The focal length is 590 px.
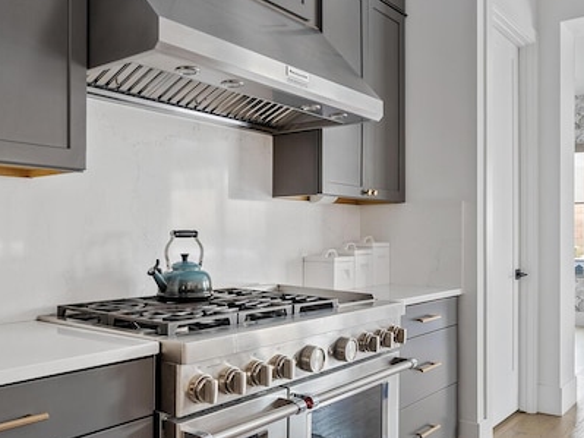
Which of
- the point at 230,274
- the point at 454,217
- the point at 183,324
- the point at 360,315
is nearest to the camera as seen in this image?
the point at 183,324

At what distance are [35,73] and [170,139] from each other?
0.80 m

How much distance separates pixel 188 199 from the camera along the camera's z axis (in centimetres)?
243

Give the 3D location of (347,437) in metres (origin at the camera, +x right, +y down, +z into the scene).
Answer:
(0.20, 0.79, 2.12)

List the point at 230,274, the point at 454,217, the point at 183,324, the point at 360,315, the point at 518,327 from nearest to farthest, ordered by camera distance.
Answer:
the point at 183,324 < the point at 360,315 < the point at 230,274 < the point at 454,217 < the point at 518,327

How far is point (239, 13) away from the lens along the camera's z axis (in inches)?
79.7

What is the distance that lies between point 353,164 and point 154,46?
59.2 inches

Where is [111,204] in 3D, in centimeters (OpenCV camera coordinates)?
(-66, -5, 214)

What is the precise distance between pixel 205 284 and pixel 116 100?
73 cm

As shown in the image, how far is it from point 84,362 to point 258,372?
521mm

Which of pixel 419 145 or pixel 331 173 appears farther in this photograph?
pixel 419 145

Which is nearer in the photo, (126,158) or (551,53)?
(126,158)

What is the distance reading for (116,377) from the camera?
140cm

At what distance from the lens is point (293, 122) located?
263 cm

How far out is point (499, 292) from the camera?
3580mm

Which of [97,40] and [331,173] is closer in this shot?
[97,40]

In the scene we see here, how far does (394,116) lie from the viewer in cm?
328

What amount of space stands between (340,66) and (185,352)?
149 cm

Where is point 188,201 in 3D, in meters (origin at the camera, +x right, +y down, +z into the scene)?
(-0.43, -0.07, 2.43)

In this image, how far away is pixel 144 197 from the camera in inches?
88.7

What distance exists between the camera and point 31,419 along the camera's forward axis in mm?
1207

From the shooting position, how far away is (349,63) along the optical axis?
2.74 metres

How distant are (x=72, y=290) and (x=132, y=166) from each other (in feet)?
1.70
